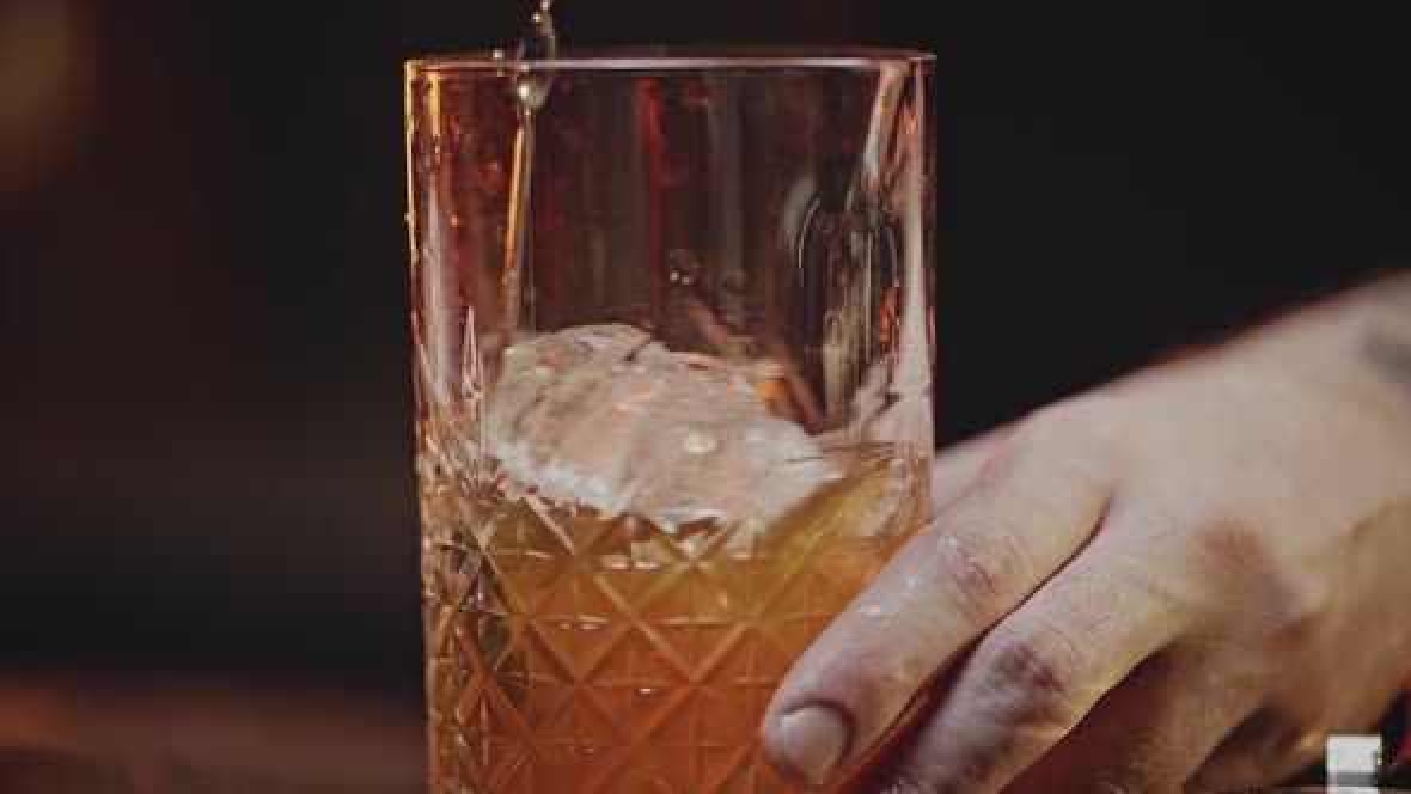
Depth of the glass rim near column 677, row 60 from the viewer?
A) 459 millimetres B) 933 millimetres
A

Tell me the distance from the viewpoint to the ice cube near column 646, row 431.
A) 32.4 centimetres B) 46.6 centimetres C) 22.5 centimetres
B

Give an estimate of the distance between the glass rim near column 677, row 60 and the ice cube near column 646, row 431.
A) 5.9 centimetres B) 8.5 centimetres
A

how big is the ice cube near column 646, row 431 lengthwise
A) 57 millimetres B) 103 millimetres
A

